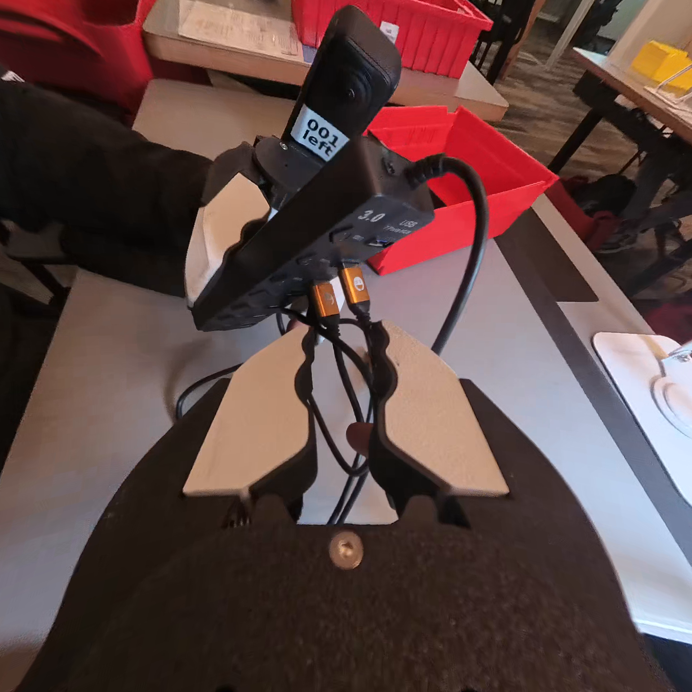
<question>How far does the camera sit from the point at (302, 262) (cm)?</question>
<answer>It's 12 cm away.</answer>
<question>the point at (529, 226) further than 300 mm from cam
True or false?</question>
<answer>True.</answer>
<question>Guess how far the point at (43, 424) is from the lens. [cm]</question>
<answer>Looks like 23 cm.</answer>
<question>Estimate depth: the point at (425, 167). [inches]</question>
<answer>About 4 in from the camera.</answer>
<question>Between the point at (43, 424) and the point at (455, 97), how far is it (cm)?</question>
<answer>I'd say 88 cm.</answer>
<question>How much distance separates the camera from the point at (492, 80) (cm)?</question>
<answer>About 267 cm from the camera.</answer>
